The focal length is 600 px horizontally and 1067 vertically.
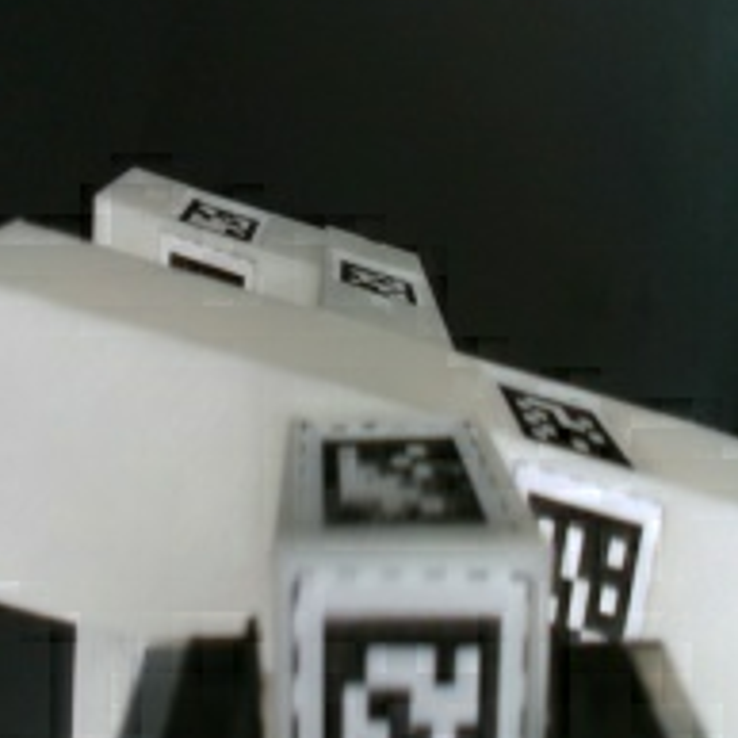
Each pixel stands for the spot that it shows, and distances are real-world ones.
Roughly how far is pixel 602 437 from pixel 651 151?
0.10 m

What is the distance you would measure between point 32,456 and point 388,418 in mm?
57

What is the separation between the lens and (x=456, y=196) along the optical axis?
19.0cm

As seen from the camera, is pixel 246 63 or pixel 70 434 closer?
pixel 70 434

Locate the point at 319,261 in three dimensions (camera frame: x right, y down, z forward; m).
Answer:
(-0.014, -0.017, 0.166)

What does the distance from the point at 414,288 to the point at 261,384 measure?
0.07m

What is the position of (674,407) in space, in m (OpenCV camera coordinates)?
(0.102, 0.007, 0.203)

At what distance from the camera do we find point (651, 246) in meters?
0.20

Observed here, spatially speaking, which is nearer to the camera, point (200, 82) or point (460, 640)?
point (460, 640)

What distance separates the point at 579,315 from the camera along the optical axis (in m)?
0.20

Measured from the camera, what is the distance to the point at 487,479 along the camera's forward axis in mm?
72

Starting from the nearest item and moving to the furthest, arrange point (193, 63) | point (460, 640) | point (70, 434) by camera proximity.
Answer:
point (460, 640) → point (70, 434) → point (193, 63)

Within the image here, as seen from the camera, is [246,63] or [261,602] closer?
[261,602]

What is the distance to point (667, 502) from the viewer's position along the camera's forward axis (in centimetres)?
10.3

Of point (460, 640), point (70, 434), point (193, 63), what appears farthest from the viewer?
point (193, 63)

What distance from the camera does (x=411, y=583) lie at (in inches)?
2.52

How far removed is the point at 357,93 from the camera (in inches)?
7.25

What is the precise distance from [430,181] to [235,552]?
0.11m

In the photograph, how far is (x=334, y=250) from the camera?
0.17 m

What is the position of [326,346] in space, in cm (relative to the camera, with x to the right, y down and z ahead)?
(-0.8, -0.2, 10.8)

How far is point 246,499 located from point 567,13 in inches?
5.40

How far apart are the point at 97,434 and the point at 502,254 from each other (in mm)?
132

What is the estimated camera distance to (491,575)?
0.198 feet
